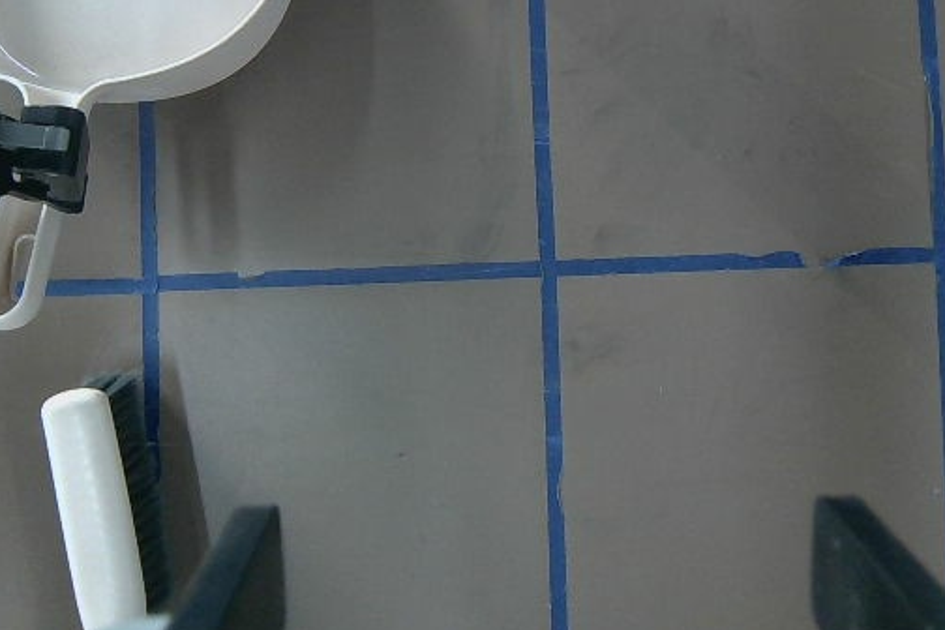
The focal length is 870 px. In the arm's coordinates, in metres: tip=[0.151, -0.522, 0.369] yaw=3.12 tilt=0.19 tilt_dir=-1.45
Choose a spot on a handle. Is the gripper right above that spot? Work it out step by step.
Handle: pixel (21, 235)
Going straight down, the gripper lands at: (519, 360)
Offset right in the image ≈ -0.244 m
Offset up in the image ≈ 0.074 m
Image right, in the arm's axes = (cos(yaw), sin(yaw)) = (cos(3.12), sin(3.12)) = (-1.000, 0.022)
Image up, in the arm's axes = (-sin(yaw), cos(yaw)) = (-0.022, -1.000)
Move = offset right × image right + offset up × image up = -0.244 × (-1.000, 0.022) + 0.074 × (-0.022, -1.000) = (0.242, -0.079) m
New position = tip + move = (0.151, -0.522) + (0.242, -0.079) = (0.393, -0.601) m
Distance to move = √(0.242² + (-0.079)²) = 0.255 m
Lined up (within 0.02 m)? 0.255 ≥ 0.02, so no
